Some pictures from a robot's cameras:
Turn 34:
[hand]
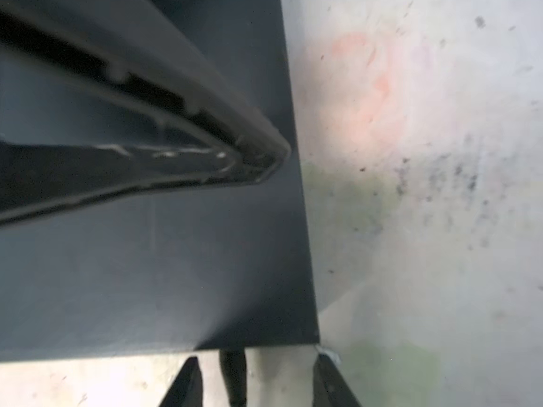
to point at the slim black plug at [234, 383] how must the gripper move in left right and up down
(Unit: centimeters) Needs 0.5 centimeters left and 1.9 centimeters down to point at the slim black plug at [234, 383].
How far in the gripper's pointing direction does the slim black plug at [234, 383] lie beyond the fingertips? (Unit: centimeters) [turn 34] It's 0.9 centimeters.
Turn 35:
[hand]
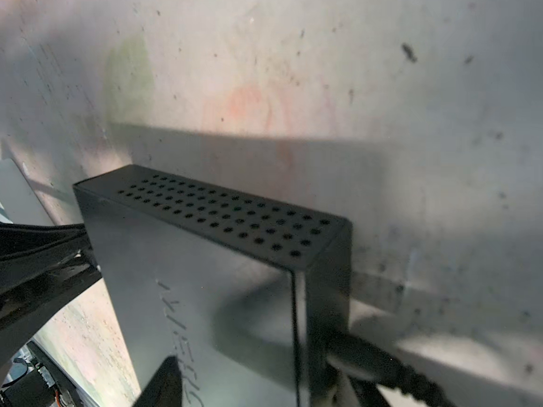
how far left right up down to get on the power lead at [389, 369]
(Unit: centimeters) 3.3 centimeters right and 1.8 centimeters up should do it.
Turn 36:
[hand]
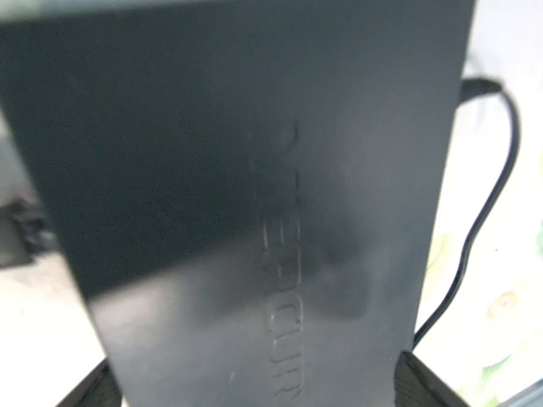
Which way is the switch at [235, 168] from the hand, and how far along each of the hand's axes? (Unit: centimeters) 0.3 centimeters left, 5.9 centimeters up and 0.6 centimeters forward, gripper frame.
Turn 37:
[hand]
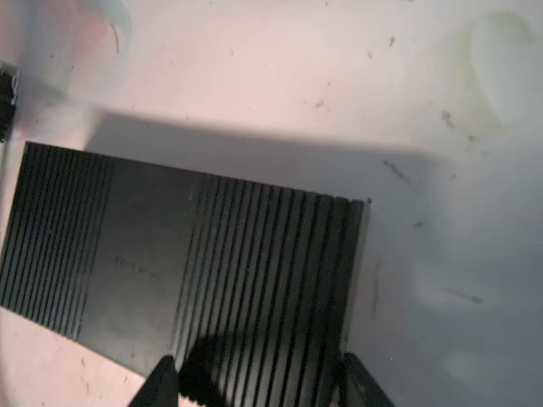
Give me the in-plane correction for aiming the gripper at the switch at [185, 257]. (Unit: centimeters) Approximately 2.0 centimeters left and 2.5 centimeters up.
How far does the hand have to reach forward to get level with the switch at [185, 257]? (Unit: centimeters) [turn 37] About 1.9 centimeters along the axis.
